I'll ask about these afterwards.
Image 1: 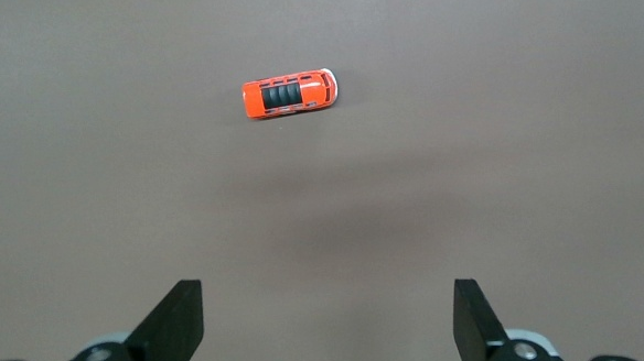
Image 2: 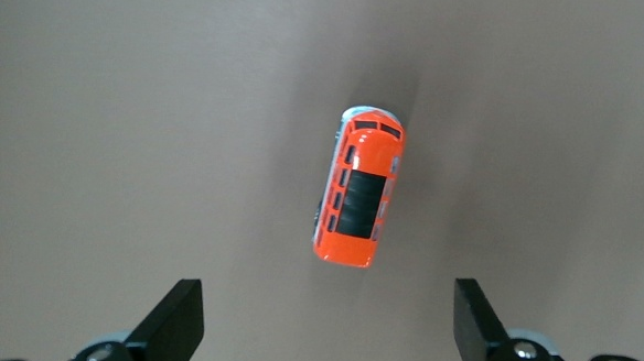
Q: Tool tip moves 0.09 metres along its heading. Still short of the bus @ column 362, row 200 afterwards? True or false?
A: true
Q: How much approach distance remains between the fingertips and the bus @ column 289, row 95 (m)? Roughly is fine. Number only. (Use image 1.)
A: 0.40
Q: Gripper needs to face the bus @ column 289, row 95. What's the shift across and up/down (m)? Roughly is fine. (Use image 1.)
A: 0.08 to the left, 0.07 up
